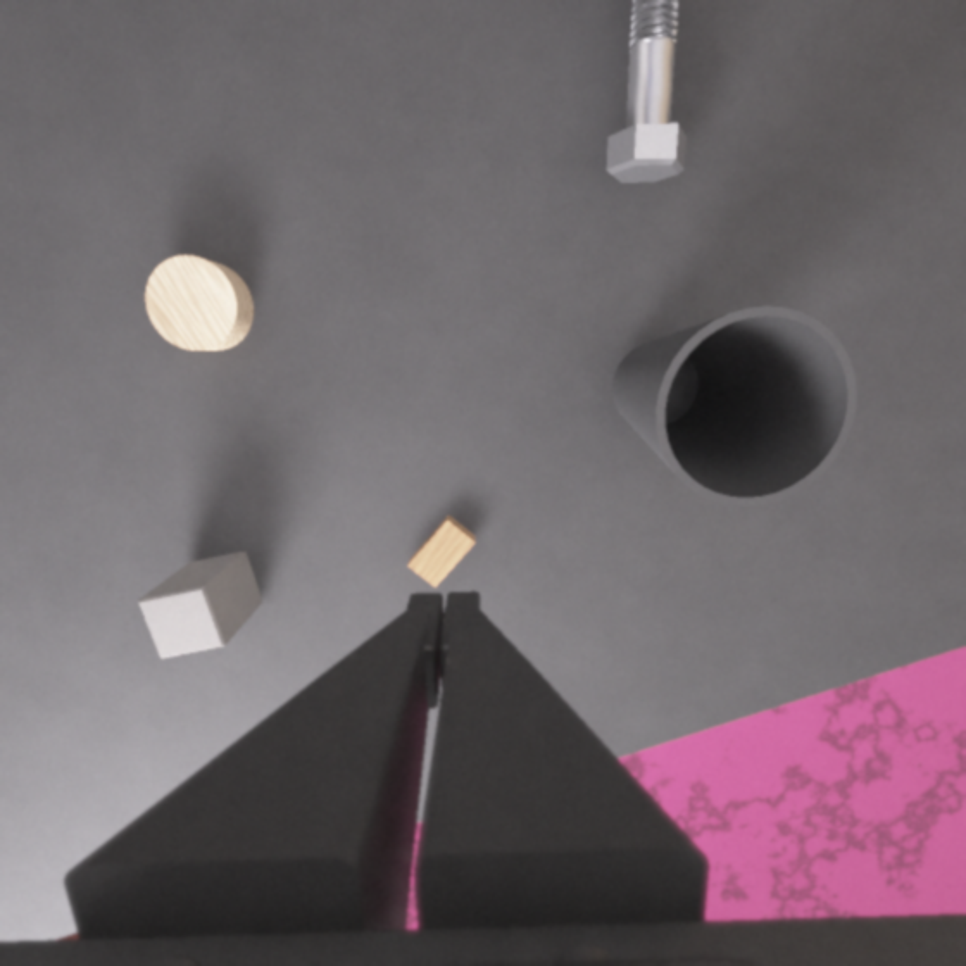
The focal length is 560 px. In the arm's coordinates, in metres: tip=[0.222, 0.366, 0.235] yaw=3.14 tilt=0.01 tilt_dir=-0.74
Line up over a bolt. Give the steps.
Bolt: pixel (649, 100)
Going straight down, the gripper lands at: (469, 459)
Error right in the image ≈ 0.087 m
Error up in the image ≈ 0.163 m
Image right, in the arm's axes = (cos(yaw), sin(yaw)) = (cos(3.14), sin(3.14)) = (-1.000, 0.002)
Image up, in the arm's axes = (-sin(yaw), cos(yaw)) = (-0.002, -1.000)
Move = error right · image right + error up · image up = 0.087 · (-1.000, 0.002) + 0.163 · (-0.002, -1.000) = (-0.087, -0.163) m
New position = tip + move = (0.222, 0.366) + (-0.087, -0.163) = (0.135, 0.203) m
Length of the move = √((-0.087)² + (-0.163)²) = 0.185 m
Lined up before moving (within 0.02 m)? 0.185 ≥ 0.02, so no
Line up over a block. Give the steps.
Block: pixel (442, 551)
Going straight down, the gripper lands at: (469, 459)
Error right in the image ≈ -0.017 m
Error up in the image ≈ -0.049 m
Image right, in the arm's axes = (cos(yaw), sin(yaw)) = (cos(3.14), sin(3.14)) = (-1.000, 0.002)
Image up, in the arm's axes = (-sin(yaw), cos(yaw)) = (-0.002, -1.000)
Move = error right · image right + error up · image up = -0.017 · (-1.000, 0.002) + (-0.049) · (-0.002, -1.000) = (0.017, 0.049) m
New position = tip + move = (0.222, 0.366) + (0.017, 0.049) = (0.239, 0.415) m
Length of the move = √(0.017² + 0.049²) = 0.052 m
Lined up before moving (within 0.02 m)? 0.052 ≥ 0.02, so no
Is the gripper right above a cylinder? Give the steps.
Cylinder: pixel (199, 304)
Going straight down, the gripper lands at: (469, 459)
Error right in the image ≈ -0.127 m
Error up in the image ≈ 0.086 m
Image right, in the arm's axes = (cos(yaw), sin(yaw)) = (cos(3.14), sin(3.14)) = (-1.000, 0.002)
Image up, in the arm's axes = (-sin(yaw), cos(yaw)) = (-0.002, -1.000)
Move = error right · image right + error up · image up = -0.127 · (-1.000, 0.002) + 0.086 · (-0.002, -1.000) = (0.127, -0.086) m
New position = tip + move = (0.222, 0.366) + (0.127, -0.086) = (0.349, 0.280) m
Length of the move = √(0.127² + (-0.086)²) = 0.153 m
Lined up (within 0.02 m)? 0.153 ≥ 0.02, so no
